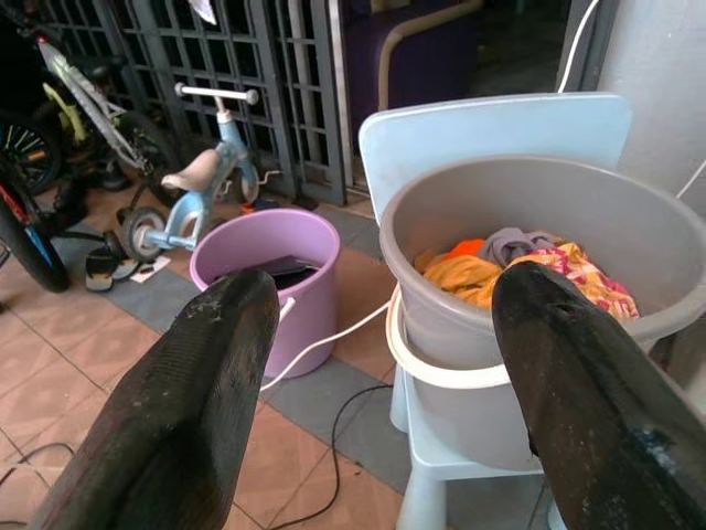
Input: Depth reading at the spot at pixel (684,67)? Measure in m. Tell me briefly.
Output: I'd say 0.89 m.
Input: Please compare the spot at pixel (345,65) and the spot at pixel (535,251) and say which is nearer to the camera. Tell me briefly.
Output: The spot at pixel (535,251) is the nearer one.
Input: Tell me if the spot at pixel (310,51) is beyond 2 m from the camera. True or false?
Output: False
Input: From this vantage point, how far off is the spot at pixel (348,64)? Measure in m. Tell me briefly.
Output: Depth: 1.49 m.
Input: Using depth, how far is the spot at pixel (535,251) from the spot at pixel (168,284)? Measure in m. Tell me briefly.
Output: It comes to 1.13 m.
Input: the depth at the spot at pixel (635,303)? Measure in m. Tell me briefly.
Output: It's roughly 0.54 m from the lens.
